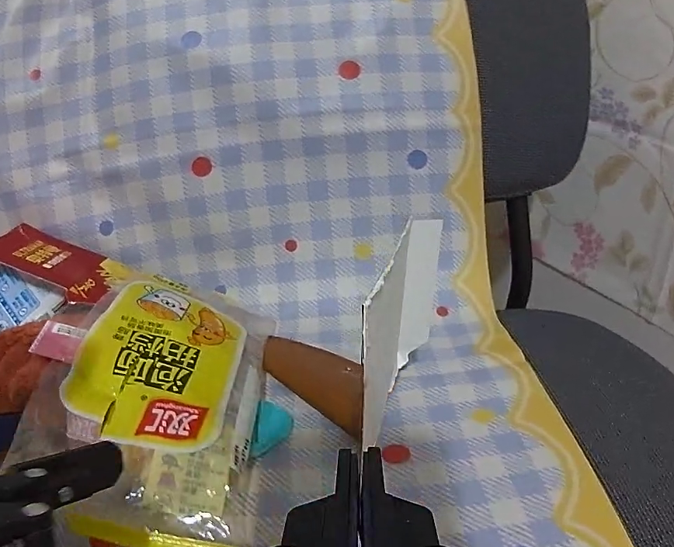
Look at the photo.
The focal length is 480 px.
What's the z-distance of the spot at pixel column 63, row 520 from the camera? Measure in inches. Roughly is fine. Somewhere near 7 inches.
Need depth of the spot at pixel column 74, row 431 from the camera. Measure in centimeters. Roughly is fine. That's 18 centimeters.
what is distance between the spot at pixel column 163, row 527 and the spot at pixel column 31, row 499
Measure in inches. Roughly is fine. The distance is about 3 inches.
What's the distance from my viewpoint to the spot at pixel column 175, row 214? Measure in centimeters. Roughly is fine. The depth is 35 centimeters.
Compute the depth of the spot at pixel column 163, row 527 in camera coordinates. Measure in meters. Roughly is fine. About 0.17 meters.
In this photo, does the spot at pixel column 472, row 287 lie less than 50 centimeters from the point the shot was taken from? Yes
